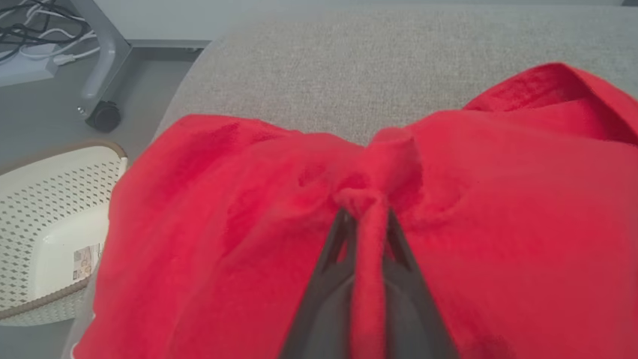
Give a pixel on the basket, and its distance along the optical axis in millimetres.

(19, 240), 686 millimeters

